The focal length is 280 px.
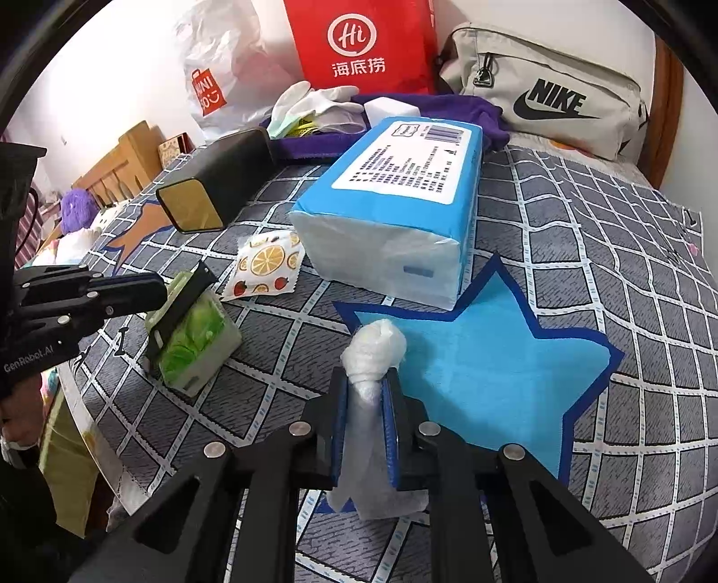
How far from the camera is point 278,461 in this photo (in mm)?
63

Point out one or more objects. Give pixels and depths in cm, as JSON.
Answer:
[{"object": "white plastic roll", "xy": [372, 354], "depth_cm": 11.0}, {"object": "grey checked bedsheet", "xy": [583, 233], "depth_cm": 15.4}, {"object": "green tissue pack", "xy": [193, 341], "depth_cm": 13.4}]

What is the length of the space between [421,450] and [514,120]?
0.443 m

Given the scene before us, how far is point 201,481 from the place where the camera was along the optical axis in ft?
0.167

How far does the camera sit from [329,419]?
8.4 cm

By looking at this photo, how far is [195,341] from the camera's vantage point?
0.439 ft

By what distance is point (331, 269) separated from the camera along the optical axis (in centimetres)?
16.1

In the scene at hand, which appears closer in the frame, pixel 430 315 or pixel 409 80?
pixel 430 315

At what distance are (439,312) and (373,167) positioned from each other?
9.0cm

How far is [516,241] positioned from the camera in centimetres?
17.2

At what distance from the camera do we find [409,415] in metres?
0.087

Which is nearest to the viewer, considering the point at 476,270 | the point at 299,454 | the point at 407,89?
the point at 299,454

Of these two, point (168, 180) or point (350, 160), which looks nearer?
point (350, 160)

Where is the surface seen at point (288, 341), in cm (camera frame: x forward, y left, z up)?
(14.7, 4.2, -2.0)

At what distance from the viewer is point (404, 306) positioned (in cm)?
15.3

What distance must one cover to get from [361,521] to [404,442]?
0.054 m

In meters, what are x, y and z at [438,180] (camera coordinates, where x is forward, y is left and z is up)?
(0.128, -0.038, 0.064)

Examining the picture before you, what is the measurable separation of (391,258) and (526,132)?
0.382 meters
